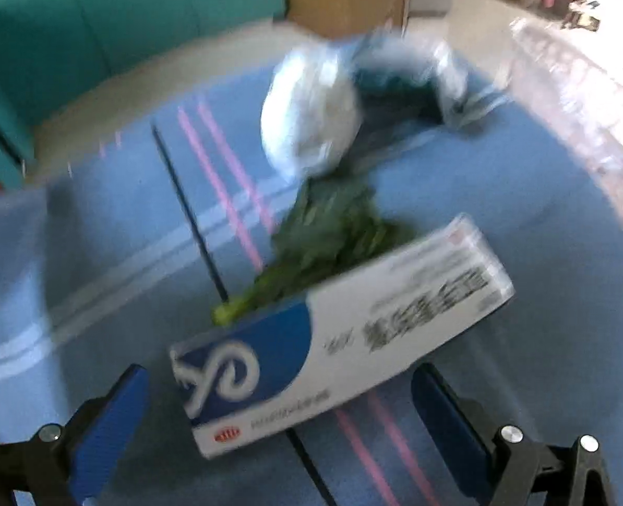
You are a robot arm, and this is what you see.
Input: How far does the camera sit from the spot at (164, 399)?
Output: Measured from the camera, the spot at (164, 399) is 11.4 cm away.
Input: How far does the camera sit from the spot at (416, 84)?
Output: Measured from the camera, the spot at (416, 84) is 15.5 cm away.
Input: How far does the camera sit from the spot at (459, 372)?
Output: Measured from the camera, the spot at (459, 372) is 11.4 cm away.
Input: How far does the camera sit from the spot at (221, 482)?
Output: Measured from the camera, the spot at (221, 482) is 9.7 cm away.
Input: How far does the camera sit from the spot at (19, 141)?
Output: Measured from the camera, the spot at (19, 141) is 73.3 cm away.
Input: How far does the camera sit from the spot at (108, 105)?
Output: Measured from the camera, the spot at (108, 105) is 99.5 cm away.
